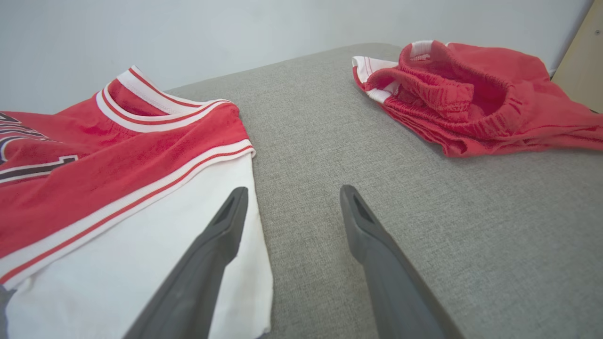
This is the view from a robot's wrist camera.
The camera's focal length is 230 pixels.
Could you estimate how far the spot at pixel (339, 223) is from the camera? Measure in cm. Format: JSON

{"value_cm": 14.1}

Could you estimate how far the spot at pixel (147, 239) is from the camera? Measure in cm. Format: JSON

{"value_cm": 14.1}

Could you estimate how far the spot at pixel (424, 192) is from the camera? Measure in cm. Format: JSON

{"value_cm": 15.0}

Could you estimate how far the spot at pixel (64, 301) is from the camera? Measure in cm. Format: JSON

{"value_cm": 12.2}

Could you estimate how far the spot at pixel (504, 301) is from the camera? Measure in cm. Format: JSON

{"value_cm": 10.5}

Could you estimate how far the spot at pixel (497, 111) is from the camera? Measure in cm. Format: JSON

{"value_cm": 14.0}

